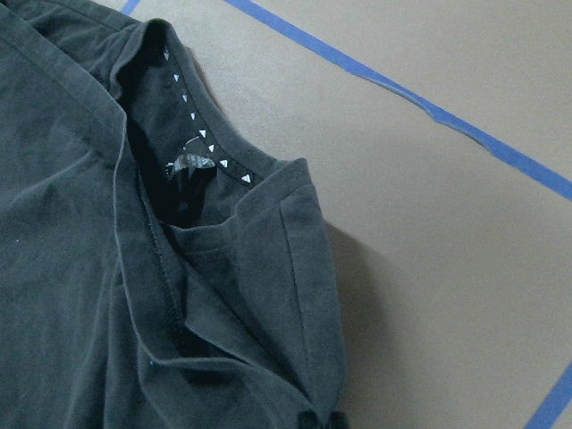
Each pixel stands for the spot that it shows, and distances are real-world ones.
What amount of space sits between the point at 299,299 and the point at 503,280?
0.436 ft

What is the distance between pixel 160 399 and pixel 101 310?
7.2cm

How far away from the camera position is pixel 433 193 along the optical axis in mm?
262

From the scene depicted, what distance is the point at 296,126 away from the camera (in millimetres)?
291

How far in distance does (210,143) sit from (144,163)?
0.150 feet

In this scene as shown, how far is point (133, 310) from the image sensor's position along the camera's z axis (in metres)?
0.226

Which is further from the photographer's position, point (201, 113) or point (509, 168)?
point (201, 113)

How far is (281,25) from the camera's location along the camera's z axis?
309 millimetres

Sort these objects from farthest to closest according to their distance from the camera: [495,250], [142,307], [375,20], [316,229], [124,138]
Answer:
[375,20], [124,138], [495,250], [142,307], [316,229]

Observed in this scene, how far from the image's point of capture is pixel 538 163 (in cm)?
25.2

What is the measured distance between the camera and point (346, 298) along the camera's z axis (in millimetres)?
262

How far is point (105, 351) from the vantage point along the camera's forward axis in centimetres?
24.5

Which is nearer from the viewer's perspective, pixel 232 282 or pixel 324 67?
pixel 232 282

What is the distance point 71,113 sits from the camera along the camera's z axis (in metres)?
0.299

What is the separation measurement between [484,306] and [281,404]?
0.442 ft

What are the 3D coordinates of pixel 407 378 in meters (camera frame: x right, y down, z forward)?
(0.072, 0.098, 0.245)

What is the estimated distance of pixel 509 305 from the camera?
241 millimetres

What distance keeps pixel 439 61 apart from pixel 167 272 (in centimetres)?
22.2

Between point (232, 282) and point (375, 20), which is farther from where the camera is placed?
point (375, 20)

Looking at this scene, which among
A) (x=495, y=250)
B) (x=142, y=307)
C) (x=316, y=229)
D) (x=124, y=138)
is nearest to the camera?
(x=316, y=229)

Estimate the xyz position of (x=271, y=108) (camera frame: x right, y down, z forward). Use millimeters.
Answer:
(-12, -75, 298)

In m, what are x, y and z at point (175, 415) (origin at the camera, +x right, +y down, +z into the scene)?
(-0.057, 0.102, 0.209)

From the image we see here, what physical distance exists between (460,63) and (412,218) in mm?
109
